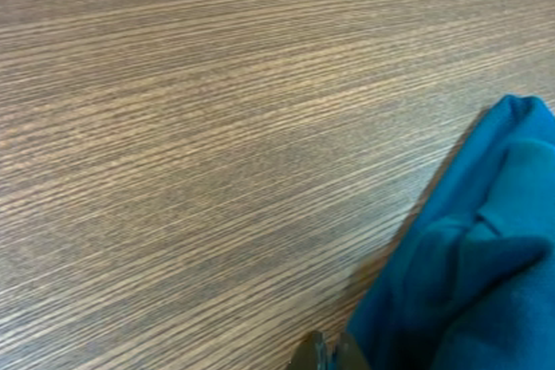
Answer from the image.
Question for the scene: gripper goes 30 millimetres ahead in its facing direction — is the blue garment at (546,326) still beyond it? yep
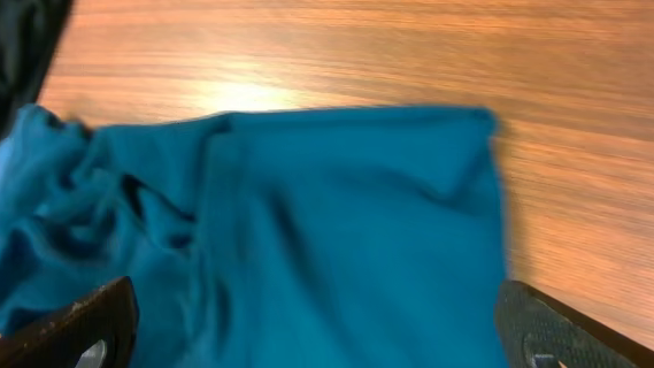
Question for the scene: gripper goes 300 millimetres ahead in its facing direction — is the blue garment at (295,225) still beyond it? nope
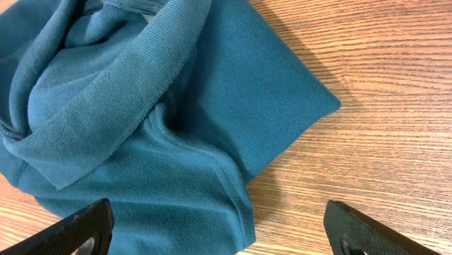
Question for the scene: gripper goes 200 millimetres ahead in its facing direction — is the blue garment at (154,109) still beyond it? nope
